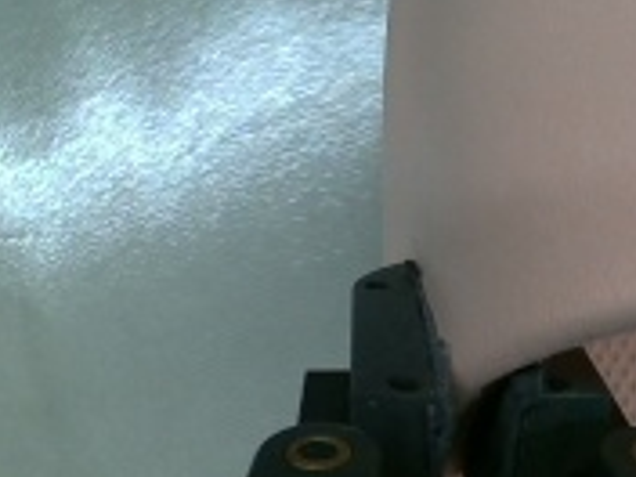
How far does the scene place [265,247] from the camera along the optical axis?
0.18m

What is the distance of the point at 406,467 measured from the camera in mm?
79

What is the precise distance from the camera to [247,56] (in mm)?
182

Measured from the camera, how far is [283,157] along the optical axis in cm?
17.8

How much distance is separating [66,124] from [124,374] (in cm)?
6.0

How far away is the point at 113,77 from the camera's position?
188 mm

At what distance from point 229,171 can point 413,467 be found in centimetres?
11.3

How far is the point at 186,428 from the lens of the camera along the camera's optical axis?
0.578 ft

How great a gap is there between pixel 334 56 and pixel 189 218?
49 millimetres

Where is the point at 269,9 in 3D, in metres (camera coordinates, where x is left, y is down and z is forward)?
(0.011, -0.052, 0.182)

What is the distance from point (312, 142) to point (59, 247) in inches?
2.53

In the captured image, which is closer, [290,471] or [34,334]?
[290,471]

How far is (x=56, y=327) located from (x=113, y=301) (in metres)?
0.01

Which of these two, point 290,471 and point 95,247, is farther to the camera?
point 95,247

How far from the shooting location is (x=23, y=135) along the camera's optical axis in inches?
7.55

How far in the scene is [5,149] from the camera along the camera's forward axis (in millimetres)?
193

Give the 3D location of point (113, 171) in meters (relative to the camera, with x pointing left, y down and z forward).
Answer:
(0.047, -0.015, 0.186)

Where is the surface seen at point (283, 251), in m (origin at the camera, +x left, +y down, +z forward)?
(0.007, 0.003, 0.176)

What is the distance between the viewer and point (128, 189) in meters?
0.18
